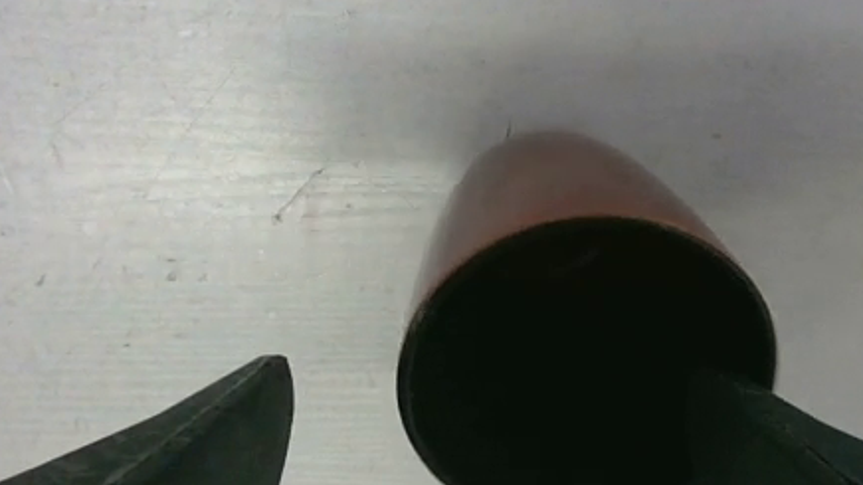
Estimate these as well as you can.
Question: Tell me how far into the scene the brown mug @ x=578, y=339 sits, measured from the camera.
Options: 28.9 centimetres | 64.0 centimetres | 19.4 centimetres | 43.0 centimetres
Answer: 19.4 centimetres

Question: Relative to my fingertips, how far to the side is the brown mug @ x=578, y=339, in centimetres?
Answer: right by 2.0 centimetres

